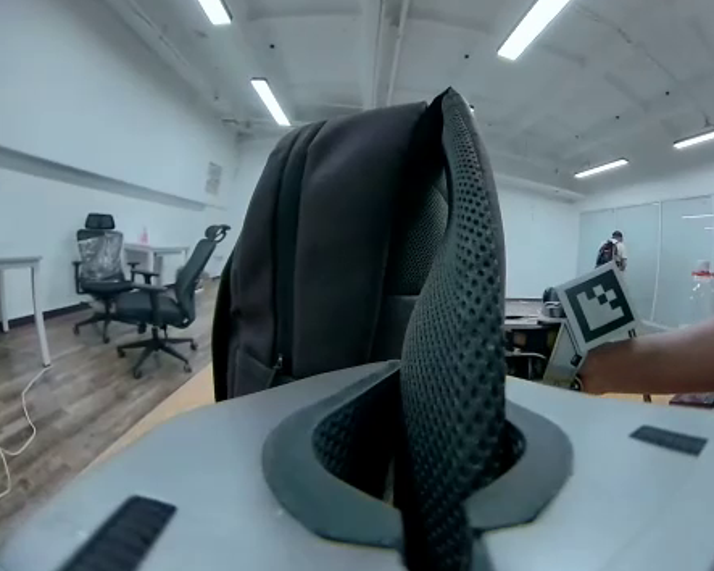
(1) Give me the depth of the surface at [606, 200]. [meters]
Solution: 3.476
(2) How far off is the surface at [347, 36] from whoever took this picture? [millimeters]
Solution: 2047
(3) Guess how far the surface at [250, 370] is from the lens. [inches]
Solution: 7.6
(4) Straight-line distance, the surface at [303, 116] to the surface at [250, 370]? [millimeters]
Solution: 5144
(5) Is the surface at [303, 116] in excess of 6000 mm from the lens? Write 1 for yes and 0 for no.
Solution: 0
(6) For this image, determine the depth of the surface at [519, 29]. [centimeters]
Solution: 95.5
